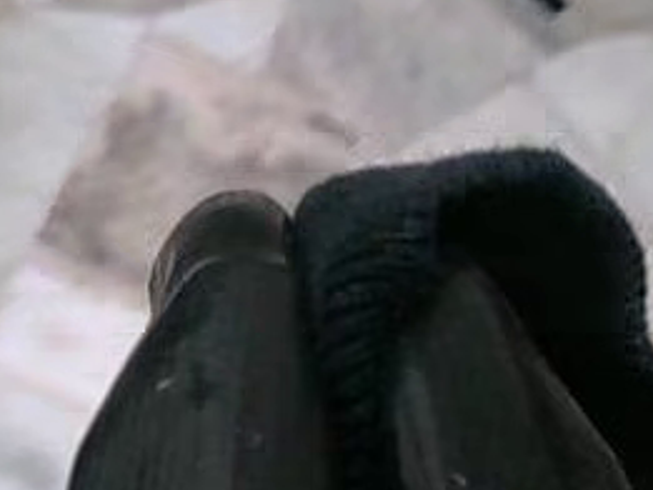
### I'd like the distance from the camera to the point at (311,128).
about 105.1 cm

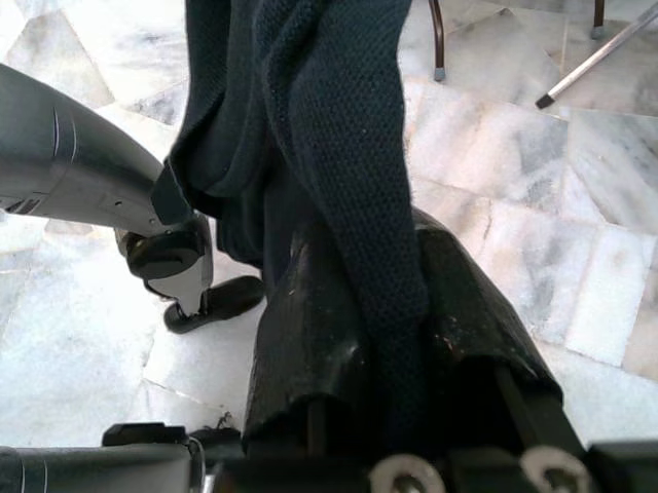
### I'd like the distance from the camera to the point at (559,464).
about 6.1 cm

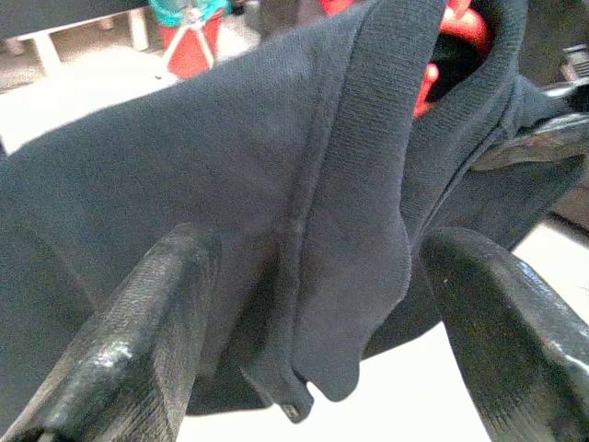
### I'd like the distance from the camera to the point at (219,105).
about 11.3 cm

